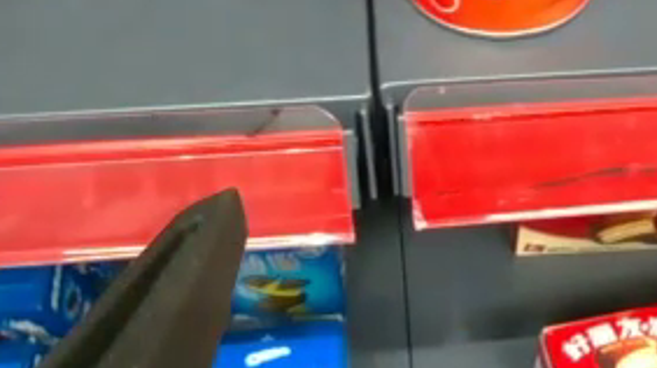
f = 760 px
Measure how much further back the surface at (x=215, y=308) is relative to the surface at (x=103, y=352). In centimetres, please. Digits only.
2.1

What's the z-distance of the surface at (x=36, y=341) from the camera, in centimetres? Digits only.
55.9

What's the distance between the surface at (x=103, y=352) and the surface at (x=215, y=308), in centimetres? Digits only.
2.3

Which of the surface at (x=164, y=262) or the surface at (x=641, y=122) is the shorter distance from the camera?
surface at (x=164, y=262)

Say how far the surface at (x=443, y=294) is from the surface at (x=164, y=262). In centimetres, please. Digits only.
55.4

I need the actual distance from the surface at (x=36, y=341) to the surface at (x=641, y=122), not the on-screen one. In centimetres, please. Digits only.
45.4

